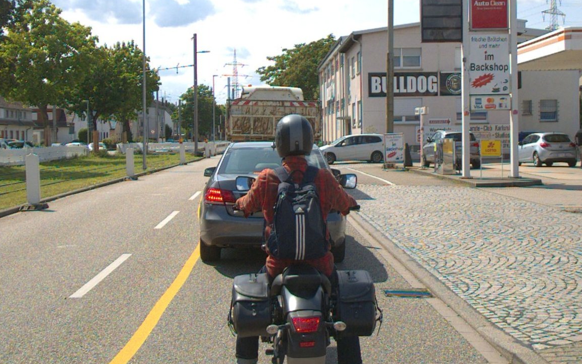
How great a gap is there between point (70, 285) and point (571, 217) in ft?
29.9

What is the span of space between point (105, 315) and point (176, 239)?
17.2 feet

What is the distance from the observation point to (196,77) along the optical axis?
69546 mm

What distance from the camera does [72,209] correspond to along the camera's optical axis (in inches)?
712

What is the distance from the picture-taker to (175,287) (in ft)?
29.2

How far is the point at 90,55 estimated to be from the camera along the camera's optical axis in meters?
57.7

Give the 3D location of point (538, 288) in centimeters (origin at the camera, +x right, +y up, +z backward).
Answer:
(248, -101, -821)

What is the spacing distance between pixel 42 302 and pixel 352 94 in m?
48.6

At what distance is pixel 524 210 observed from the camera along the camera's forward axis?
15.9 m

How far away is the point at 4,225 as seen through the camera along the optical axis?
15.3 metres

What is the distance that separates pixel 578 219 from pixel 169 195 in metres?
11.2

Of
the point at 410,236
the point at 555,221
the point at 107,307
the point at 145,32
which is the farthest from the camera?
the point at 145,32

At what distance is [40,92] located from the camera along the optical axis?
54783mm

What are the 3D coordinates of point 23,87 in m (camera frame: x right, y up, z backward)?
(-17.66, 5.92, -53.47)

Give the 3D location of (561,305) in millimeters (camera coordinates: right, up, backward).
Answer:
(2406, -1048, -7292)

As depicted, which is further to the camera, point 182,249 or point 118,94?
point 118,94

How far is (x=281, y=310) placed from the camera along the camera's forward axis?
4695 mm

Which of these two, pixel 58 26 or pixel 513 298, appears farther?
pixel 58 26

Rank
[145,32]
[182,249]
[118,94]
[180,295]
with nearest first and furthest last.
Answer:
[180,295] → [182,249] → [145,32] → [118,94]

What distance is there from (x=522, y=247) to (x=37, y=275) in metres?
6.17

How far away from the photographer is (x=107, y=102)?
240 ft

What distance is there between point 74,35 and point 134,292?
5202cm

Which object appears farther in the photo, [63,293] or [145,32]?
[145,32]
